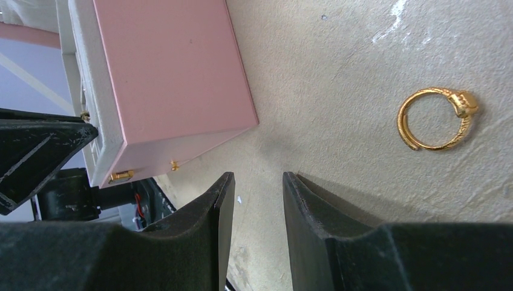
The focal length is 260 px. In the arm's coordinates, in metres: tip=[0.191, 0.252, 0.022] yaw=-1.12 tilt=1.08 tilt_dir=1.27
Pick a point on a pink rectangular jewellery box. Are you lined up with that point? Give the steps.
Pink rectangular jewellery box: at (157, 82)
Where the gripper would land if lowered vertically: (280, 171)
Gap right in the image ≈ -0.028 m
Gap up in the image ≈ 0.052 m
Image right, in the arm's axes = (cos(yaw), sin(yaw)) = (cos(-1.12), sin(-1.12)) = (0.436, -0.900)
Image up, in the arm's axes = (-sin(yaw), cos(yaw)) = (0.900, 0.436)
Move = gap right × image right + gap up × image up = -0.028 × (0.436, -0.900) + 0.052 × (0.900, 0.436) = (0.035, 0.048) m
New position = tip + move = (0.191, 0.252) + (0.035, 0.048) = (0.226, 0.300) m
Distance to move = √(0.035² + 0.048²) = 0.059 m
Lined up (within 0.02 m)? 0.059 ≥ 0.02, so no
